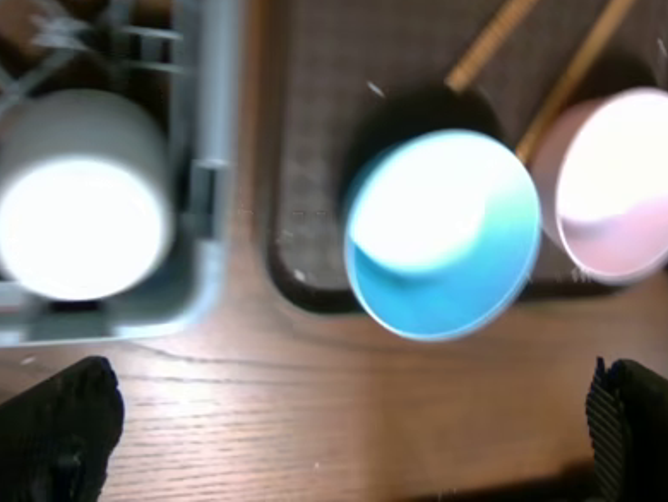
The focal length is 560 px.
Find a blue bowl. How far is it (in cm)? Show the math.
Location: (434, 304)
Opposite edges: (442, 131), (442, 340)
Span in the image = 340 - 131 = 209 px
Real span ≈ 12.1 cm
Distance = focal length · real span / span in the image = 560 · 12.1 / 209 = 32.4 cm
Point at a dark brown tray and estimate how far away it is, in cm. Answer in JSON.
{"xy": [384, 4], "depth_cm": 31.3}
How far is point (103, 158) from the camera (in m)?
0.19
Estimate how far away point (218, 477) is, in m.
0.35
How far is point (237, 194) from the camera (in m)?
0.31
